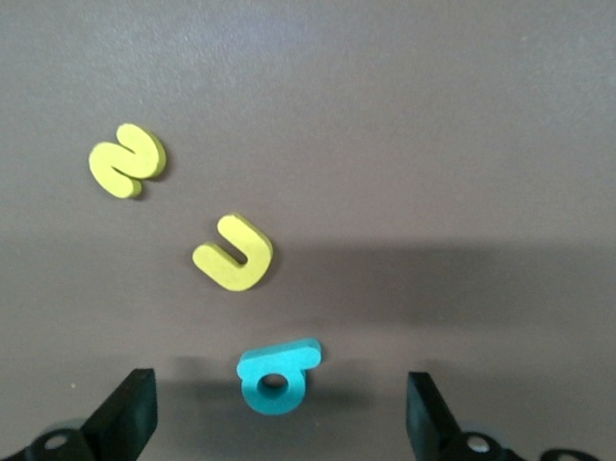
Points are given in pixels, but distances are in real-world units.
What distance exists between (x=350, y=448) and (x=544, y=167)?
132mm

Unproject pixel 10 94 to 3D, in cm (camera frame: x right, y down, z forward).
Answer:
(-10.8, -4.9, 15.5)

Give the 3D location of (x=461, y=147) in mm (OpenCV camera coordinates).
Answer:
(55, -30, 153)

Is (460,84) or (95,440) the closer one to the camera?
(95,440)

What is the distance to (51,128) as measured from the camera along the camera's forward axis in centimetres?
15.6

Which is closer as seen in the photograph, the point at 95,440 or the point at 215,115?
the point at 95,440

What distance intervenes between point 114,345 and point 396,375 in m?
0.111

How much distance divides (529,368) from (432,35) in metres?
0.130

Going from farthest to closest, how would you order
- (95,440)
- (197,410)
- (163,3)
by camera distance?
(197,410)
(163,3)
(95,440)

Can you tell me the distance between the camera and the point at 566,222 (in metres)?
0.156

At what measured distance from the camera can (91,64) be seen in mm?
152

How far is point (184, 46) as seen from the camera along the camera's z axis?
0.151 meters

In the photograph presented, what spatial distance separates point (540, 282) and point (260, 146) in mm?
116

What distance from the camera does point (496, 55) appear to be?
148 millimetres

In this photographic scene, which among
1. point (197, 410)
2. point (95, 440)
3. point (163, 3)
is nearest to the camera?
point (95, 440)

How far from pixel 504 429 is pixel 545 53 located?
0.143 meters

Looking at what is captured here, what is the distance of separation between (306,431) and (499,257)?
10.2 cm

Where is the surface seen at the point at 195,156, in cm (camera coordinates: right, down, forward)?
(-4.1, -2.7, 15.6)

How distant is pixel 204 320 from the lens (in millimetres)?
166

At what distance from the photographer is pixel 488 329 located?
0.535 feet

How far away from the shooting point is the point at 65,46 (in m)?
0.152

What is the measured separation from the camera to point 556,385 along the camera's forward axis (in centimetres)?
16.6
